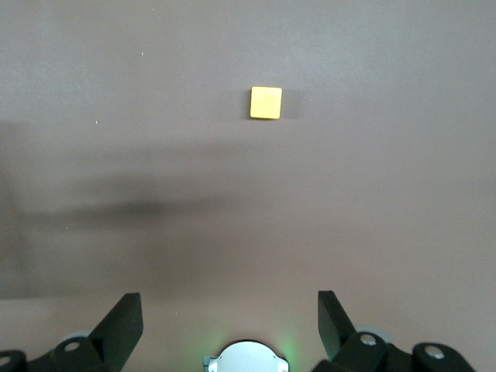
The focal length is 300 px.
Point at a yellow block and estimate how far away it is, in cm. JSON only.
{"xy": [266, 97], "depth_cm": 50.8}
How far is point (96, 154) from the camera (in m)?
0.583
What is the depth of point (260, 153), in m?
0.575
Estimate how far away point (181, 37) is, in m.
0.521
